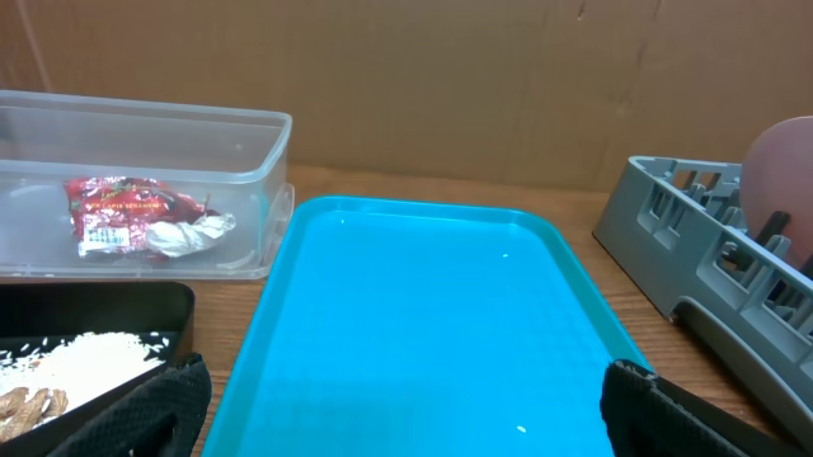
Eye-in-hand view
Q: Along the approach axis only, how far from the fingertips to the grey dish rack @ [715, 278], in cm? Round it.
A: 22 cm
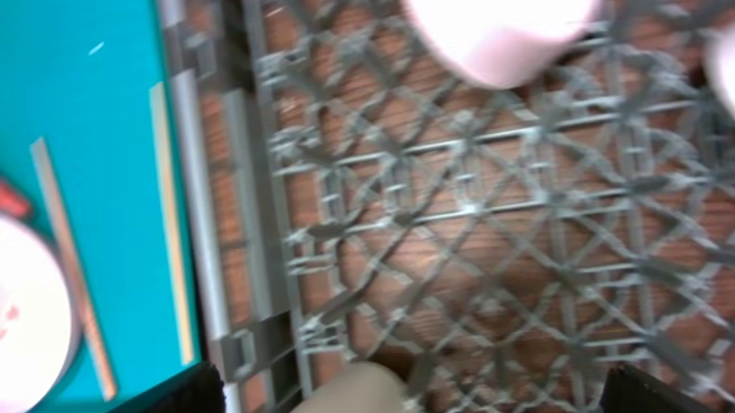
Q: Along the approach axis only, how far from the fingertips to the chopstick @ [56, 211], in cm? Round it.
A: 28 cm
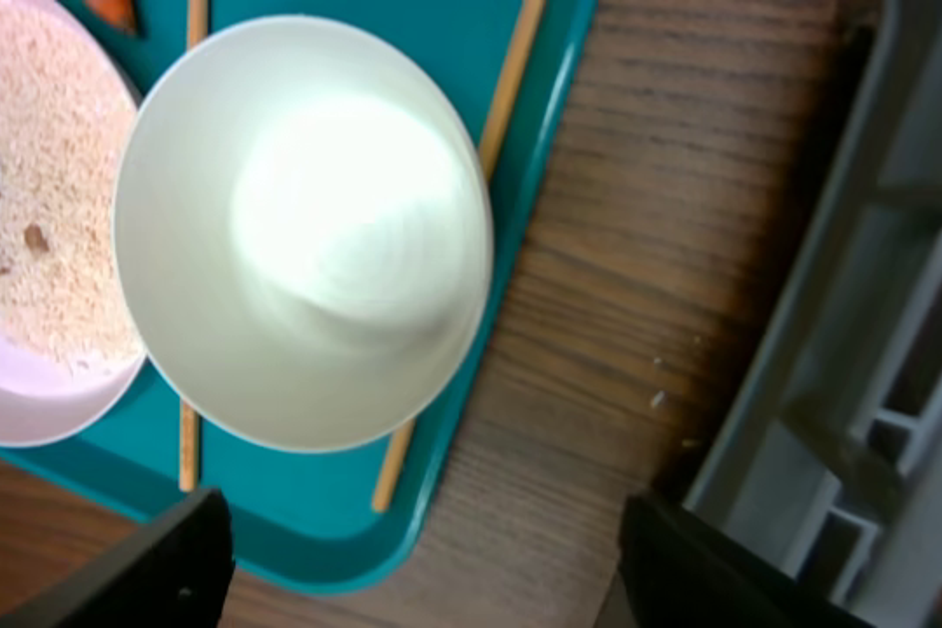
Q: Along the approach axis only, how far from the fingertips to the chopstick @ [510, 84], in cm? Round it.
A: 12 cm
